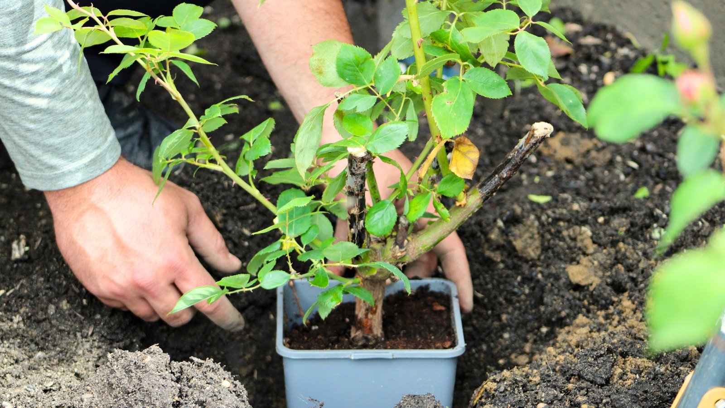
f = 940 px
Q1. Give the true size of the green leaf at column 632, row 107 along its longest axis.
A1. 0.039m

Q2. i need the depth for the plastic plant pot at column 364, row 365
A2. 0.700m

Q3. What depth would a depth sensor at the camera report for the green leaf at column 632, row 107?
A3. 0.393m

